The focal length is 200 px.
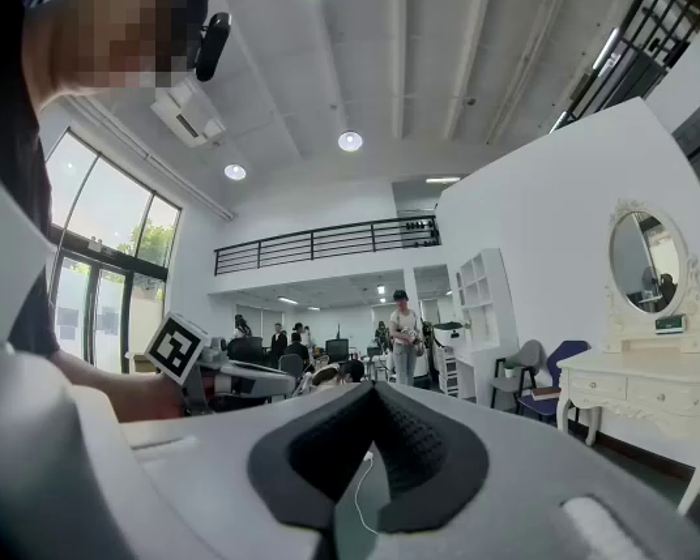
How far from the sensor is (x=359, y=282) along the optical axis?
4737mm

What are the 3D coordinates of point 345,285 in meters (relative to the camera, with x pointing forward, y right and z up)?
(4.862, -0.114, -0.126)

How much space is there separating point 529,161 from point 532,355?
1.796 m

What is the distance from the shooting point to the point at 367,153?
4.865 m

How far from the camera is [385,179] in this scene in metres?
4.649

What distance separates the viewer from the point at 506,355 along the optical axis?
5.374 feet

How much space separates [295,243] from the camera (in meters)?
4.724

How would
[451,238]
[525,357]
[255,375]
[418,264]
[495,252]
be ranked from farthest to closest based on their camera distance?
1. [418,264]
2. [451,238]
3. [495,252]
4. [525,357]
5. [255,375]

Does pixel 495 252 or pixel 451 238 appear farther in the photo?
pixel 451 238

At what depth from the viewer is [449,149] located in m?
4.432

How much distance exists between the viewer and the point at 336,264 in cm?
435.0

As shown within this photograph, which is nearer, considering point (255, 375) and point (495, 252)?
point (255, 375)

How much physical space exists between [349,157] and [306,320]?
15.985 ft

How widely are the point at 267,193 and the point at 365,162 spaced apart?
2.839m

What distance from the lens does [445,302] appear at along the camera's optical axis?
4.999m

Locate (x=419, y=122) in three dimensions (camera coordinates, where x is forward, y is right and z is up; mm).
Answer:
(4118, 1652, 4072)

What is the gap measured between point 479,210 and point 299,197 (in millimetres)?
4300

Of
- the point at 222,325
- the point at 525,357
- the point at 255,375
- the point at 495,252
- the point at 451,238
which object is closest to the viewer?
the point at 255,375

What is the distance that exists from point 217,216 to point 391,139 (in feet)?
17.579

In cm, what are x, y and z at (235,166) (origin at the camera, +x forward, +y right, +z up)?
(400.6, -267.1, 260.0)

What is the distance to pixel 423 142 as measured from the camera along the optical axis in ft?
15.117

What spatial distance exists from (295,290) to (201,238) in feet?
9.630

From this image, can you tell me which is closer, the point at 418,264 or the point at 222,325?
the point at 418,264
